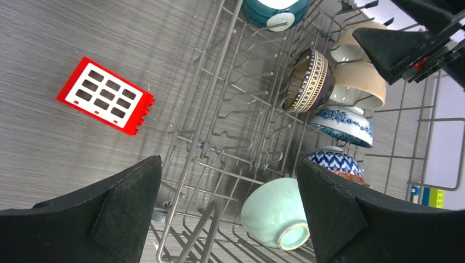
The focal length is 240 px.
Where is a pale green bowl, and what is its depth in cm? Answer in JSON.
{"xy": [273, 220], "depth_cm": 33.0}
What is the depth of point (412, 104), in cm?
72.1
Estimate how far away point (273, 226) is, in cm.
33.0
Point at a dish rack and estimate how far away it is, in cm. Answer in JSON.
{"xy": [267, 142], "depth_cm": 46.0}
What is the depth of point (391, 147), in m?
0.67
